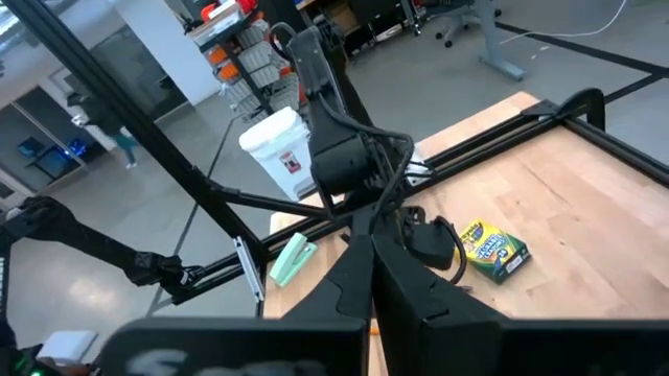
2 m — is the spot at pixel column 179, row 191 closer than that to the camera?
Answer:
no
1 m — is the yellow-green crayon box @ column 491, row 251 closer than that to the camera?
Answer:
yes
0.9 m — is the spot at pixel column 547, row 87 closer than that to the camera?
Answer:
no
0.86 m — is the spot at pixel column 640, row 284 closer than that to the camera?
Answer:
yes
